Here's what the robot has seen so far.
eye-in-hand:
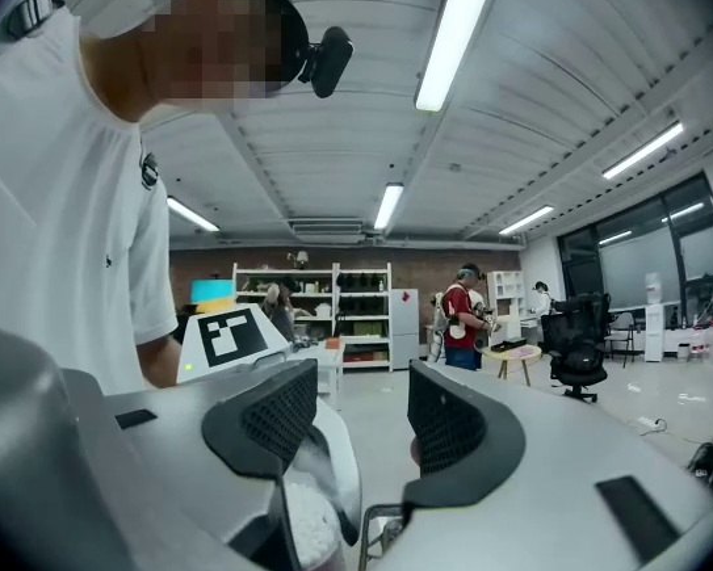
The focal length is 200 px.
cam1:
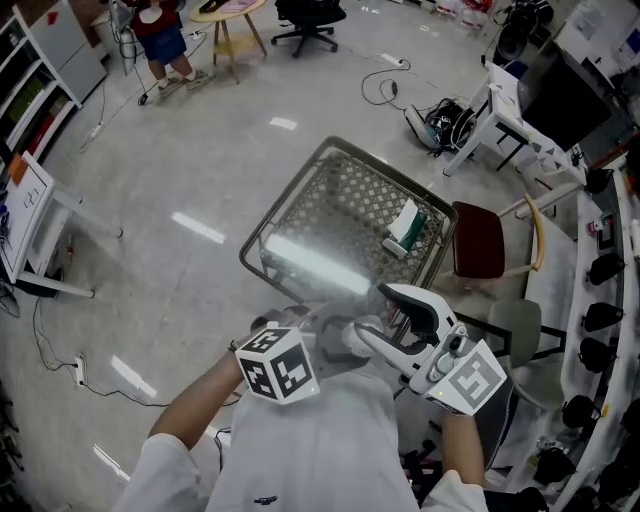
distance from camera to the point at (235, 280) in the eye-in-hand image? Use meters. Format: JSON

{"estimate_m": 3.80}

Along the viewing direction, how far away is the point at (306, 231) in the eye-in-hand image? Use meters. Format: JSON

{"estimate_m": 3.76}

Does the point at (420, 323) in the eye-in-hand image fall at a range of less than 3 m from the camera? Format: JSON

{"estimate": false}

